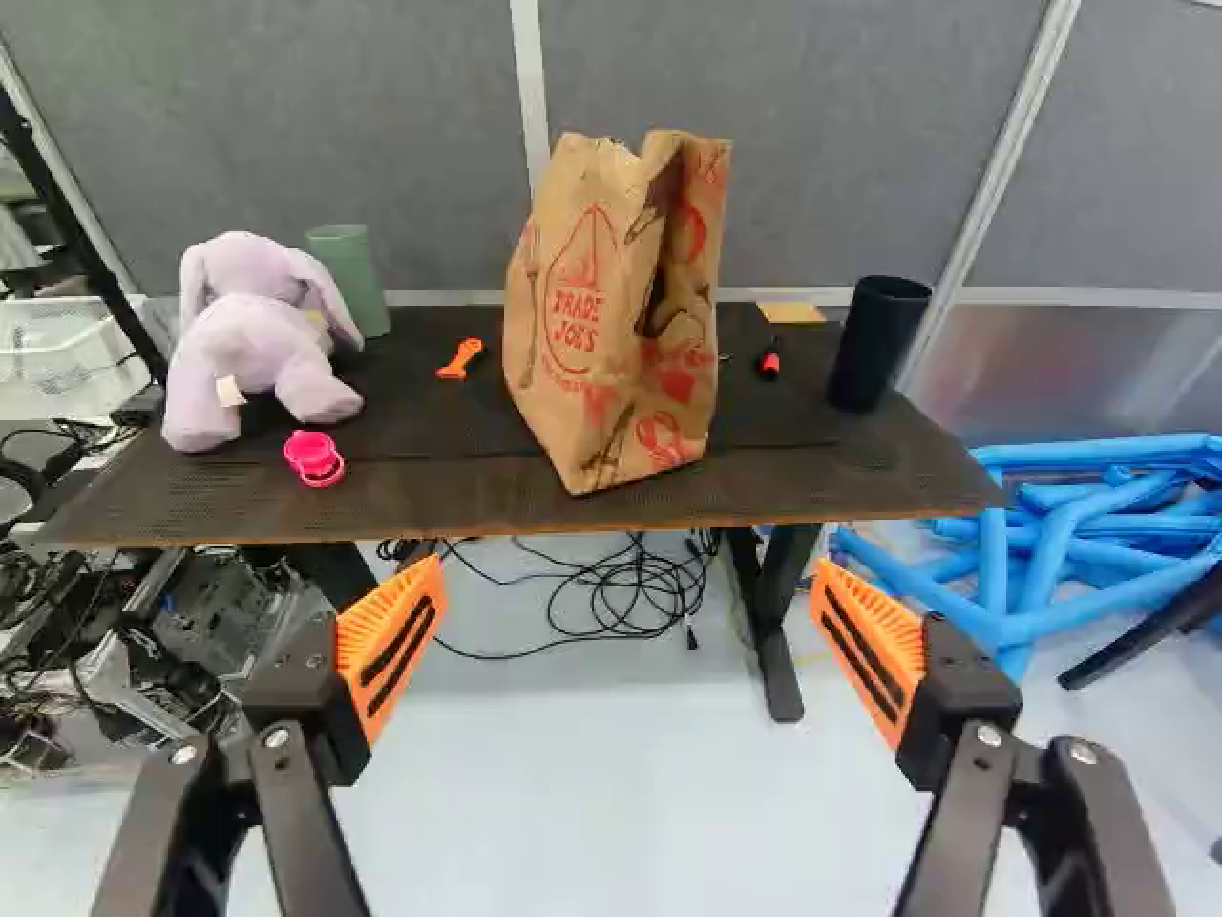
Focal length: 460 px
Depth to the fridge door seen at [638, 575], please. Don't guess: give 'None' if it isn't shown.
None
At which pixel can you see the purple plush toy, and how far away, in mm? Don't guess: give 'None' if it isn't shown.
[256, 342], 544 millimetres
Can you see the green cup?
Yes.
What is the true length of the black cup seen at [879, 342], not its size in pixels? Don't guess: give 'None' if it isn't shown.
180 millimetres.
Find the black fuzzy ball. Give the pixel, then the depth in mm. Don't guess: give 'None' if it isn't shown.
None
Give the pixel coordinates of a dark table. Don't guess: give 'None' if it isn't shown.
[447, 461]
